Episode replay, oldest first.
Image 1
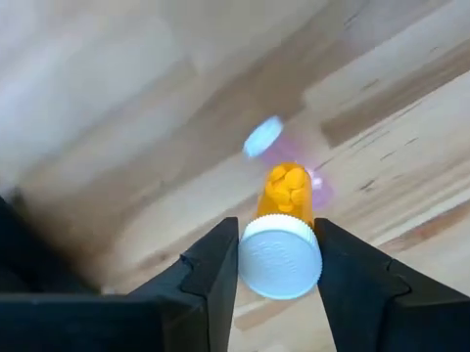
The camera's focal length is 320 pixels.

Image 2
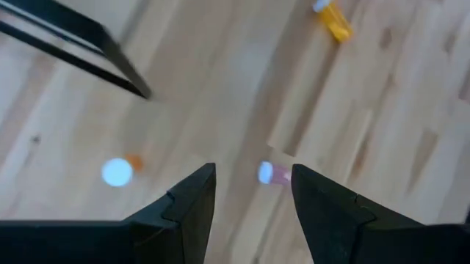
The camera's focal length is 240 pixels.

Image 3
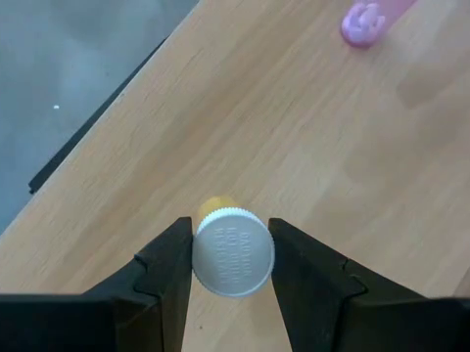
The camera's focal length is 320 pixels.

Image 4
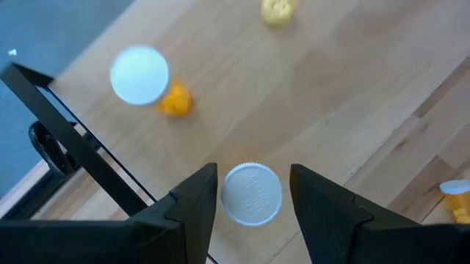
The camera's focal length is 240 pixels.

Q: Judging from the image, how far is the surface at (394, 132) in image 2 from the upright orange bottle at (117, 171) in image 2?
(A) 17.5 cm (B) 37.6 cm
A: (B) 37.6 cm
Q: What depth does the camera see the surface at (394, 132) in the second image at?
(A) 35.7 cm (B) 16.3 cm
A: (A) 35.7 cm
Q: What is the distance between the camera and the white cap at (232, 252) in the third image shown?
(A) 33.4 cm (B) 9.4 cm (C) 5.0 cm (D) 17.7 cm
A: (B) 9.4 cm
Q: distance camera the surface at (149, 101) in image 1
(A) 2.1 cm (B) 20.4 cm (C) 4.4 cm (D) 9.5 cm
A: (B) 20.4 cm
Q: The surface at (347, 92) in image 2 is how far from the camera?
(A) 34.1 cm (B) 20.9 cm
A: (A) 34.1 cm
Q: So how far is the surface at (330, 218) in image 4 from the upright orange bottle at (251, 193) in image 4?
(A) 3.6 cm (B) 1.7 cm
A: (A) 3.6 cm
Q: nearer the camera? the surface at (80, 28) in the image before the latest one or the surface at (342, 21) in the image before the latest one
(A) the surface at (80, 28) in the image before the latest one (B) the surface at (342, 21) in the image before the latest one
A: (B) the surface at (342, 21) in the image before the latest one
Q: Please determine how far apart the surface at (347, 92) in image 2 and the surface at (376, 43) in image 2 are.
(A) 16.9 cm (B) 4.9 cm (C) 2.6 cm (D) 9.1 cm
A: (D) 9.1 cm
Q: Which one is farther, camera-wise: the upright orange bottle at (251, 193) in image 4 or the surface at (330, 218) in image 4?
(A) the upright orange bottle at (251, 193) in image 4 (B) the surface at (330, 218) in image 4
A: (A) the upright orange bottle at (251, 193) in image 4
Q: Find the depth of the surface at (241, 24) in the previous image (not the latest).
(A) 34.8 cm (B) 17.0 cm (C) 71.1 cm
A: (B) 17.0 cm
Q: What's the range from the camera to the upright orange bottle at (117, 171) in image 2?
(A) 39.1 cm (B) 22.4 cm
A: (B) 22.4 cm
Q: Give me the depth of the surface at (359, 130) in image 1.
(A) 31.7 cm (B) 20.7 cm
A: (B) 20.7 cm
